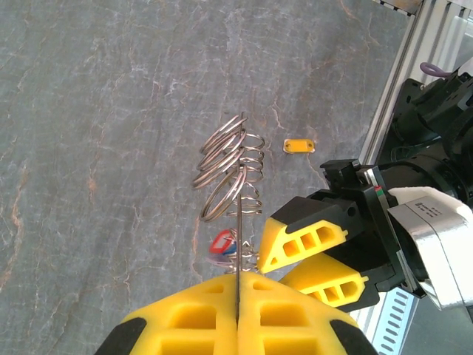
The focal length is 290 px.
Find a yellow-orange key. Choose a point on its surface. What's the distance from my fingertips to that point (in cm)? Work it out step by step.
Where the fingertips would meet: at (236, 285), depth: about 9.4 cm
Yellow-orange key: at (299, 146), depth: about 47.5 cm
Ahead = object depth - fingertip depth = 47.5 - 9.4 = 38.1 cm
Right of the fingertips: about 10.8 cm
Down from the fingertips: about -8.7 cm
Distance = sqrt(ahead^2 + right^2 + down^2) = sqrt(38.1^2 + 10.8^2 + (-8.7)^2) = 40.5 cm
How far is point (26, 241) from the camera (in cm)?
41.0
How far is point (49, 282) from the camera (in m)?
0.399
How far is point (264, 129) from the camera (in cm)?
48.3
